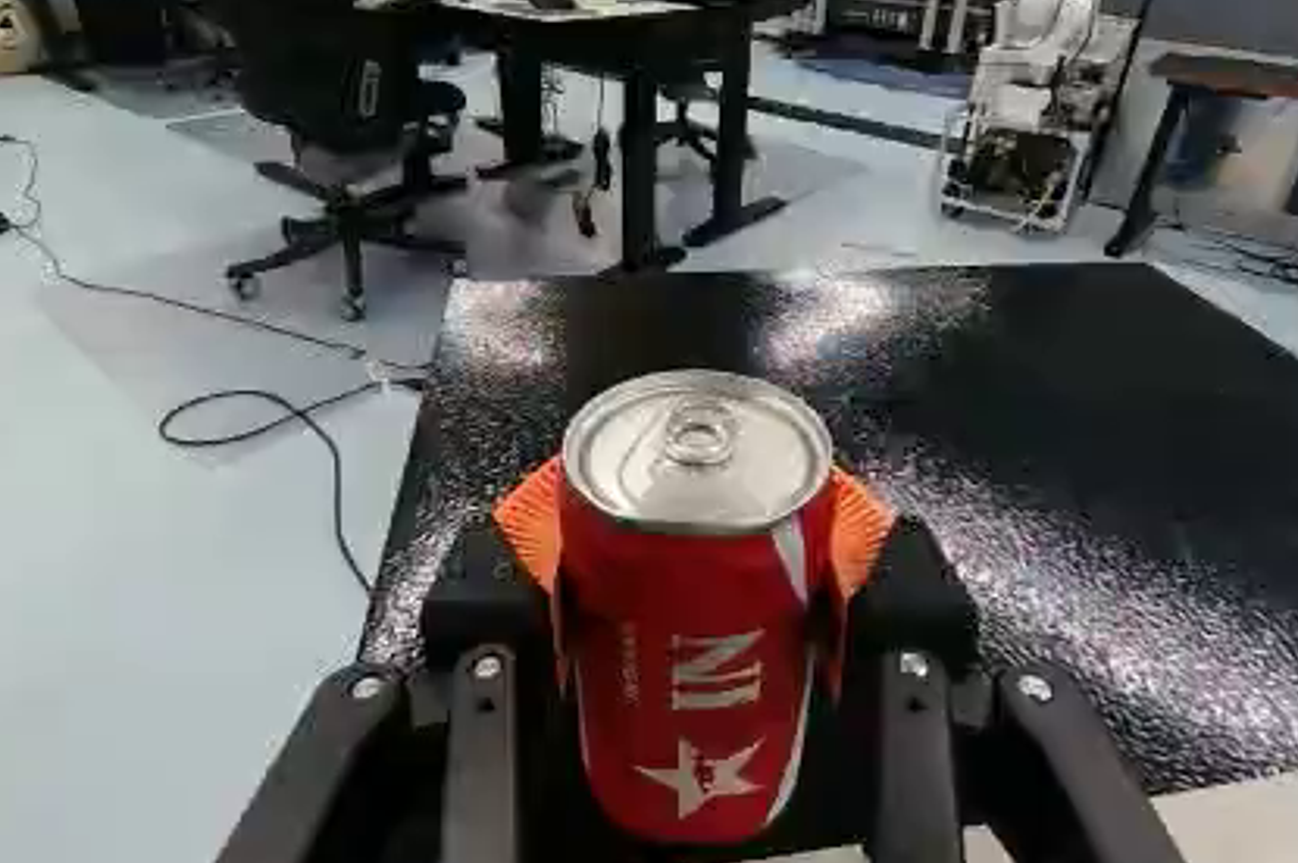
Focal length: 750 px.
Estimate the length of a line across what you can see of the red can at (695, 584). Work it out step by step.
True span ≈ 11.1 cm
Opposite edges: (695, 370), (695, 842)
Apparent span = 842 − 370 = 472 px
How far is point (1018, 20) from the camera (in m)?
2.55
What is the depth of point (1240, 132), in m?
2.79
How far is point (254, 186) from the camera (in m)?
2.77
